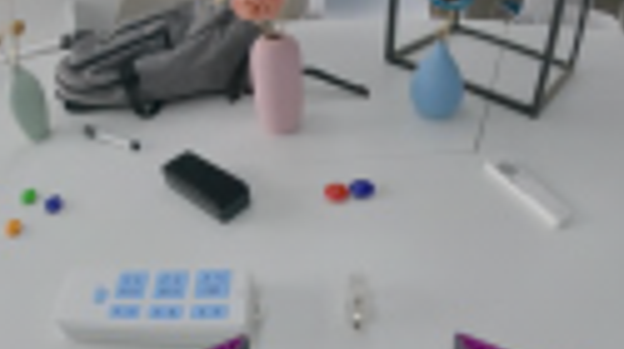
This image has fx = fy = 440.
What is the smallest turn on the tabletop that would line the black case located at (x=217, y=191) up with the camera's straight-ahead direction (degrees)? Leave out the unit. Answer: 51
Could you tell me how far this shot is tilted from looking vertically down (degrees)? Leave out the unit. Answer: 53
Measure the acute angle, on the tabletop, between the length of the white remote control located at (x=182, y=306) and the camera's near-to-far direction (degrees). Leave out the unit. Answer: 90
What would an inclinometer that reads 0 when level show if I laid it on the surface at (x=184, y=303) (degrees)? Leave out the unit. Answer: 2
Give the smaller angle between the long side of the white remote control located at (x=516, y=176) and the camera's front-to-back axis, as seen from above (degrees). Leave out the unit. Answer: 19
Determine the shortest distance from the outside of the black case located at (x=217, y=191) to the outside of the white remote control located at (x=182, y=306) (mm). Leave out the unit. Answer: 100
